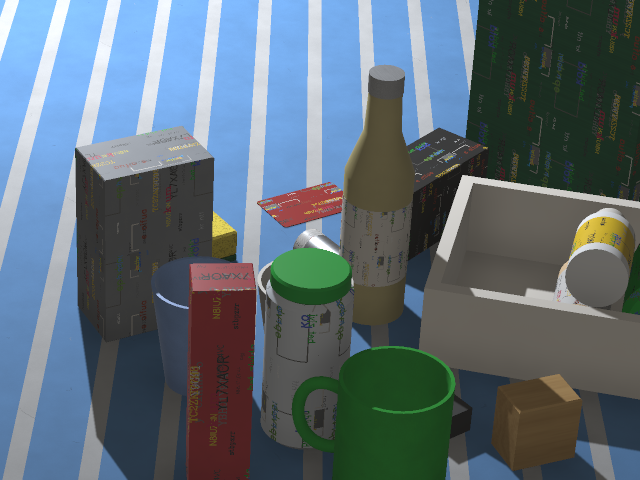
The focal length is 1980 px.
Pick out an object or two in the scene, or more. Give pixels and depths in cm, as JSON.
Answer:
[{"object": "box", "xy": [138, 222], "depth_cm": 163.9}]

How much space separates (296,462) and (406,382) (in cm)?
10.9

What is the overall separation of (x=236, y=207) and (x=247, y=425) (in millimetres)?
440

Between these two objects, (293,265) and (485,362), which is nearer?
(293,265)

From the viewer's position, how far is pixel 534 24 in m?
1.815

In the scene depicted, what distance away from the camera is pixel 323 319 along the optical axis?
150.1 cm

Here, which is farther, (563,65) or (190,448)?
(563,65)

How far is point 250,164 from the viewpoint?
1962 millimetres

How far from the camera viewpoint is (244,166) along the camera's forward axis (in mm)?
1958

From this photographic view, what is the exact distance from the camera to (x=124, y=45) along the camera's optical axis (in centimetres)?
217.7

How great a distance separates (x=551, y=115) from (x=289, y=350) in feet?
1.472

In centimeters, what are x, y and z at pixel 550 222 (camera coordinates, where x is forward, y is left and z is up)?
(180.3, -21.0, 1.6)

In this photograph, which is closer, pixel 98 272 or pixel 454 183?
pixel 98 272

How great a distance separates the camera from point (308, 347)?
1.513 m

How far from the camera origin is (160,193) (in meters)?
1.635

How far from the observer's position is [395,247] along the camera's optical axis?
169.2 cm

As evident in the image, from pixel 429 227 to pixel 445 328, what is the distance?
0.190 m

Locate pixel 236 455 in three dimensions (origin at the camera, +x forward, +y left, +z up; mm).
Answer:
(1498, 63, -163)
